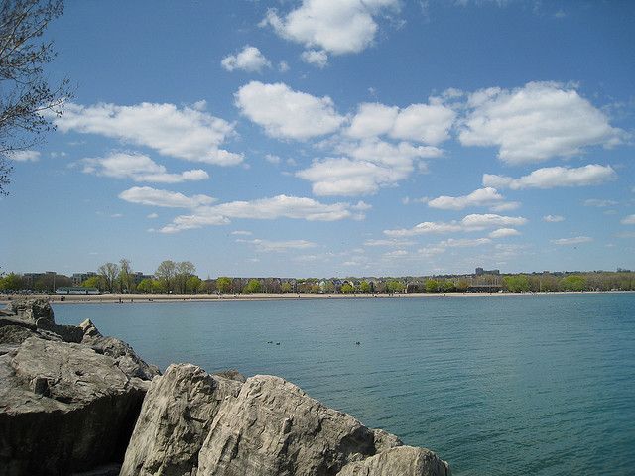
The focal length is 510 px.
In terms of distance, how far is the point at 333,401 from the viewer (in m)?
23.2

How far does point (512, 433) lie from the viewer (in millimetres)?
18234

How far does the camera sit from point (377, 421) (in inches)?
776

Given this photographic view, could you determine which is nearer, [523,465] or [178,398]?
[178,398]

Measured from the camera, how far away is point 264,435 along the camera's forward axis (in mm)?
8172

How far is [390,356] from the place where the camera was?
3869 centimetres

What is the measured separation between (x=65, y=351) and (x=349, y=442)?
22.0ft

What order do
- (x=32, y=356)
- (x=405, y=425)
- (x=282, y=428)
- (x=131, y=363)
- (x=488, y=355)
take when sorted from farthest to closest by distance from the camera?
1. (x=488, y=355)
2. (x=405, y=425)
3. (x=131, y=363)
4. (x=32, y=356)
5. (x=282, y=428)

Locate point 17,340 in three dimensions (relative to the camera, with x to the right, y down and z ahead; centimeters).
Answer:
(-807, 276, 1360)

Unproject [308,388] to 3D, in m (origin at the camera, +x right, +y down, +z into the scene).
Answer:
(-0.49, 7.88, 26.53)

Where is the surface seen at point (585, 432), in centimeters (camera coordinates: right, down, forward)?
(982, 714, 1852)

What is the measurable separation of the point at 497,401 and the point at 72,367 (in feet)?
63.0

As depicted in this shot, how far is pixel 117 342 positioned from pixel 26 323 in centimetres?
466

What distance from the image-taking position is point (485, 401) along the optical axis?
76.4ft

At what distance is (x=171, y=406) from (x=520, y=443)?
1290 cm

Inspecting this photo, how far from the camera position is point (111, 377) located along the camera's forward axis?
1070 cm

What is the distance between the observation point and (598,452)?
16422 mm

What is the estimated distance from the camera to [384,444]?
8.83 meters

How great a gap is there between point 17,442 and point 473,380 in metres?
24.5

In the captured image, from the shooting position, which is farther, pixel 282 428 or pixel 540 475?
pixel 540 475

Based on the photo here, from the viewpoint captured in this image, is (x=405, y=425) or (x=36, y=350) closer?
(x=36, y=350)

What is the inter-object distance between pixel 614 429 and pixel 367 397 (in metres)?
10.2

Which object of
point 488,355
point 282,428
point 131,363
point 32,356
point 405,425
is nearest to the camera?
point 282,428
